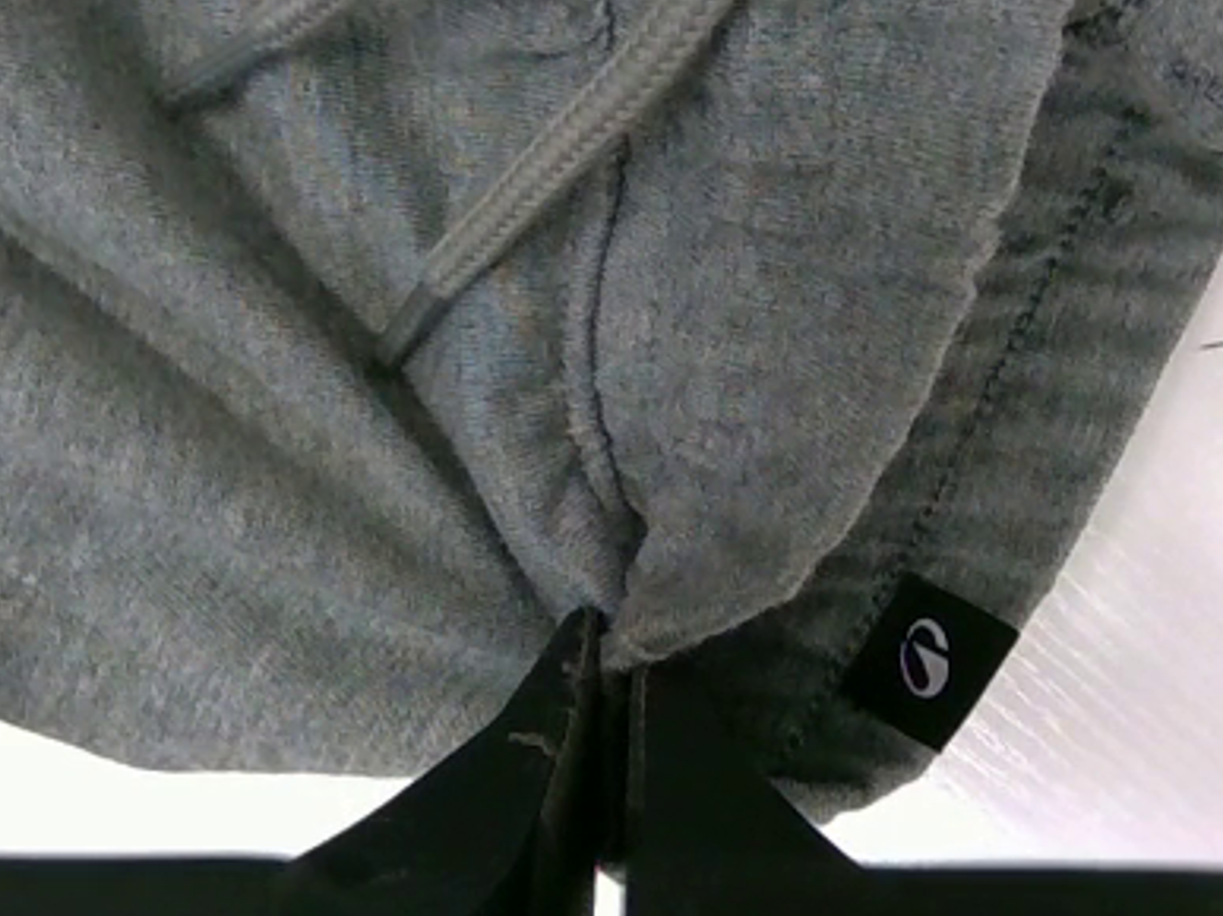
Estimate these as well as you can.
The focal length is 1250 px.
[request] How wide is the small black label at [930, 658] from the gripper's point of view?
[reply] 1.5 centimeters
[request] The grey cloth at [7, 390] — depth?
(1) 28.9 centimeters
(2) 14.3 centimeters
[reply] 2
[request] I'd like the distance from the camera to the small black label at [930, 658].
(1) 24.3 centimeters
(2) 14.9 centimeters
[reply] 2
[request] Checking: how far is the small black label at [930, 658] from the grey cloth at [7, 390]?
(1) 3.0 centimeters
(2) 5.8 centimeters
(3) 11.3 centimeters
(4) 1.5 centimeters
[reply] 3
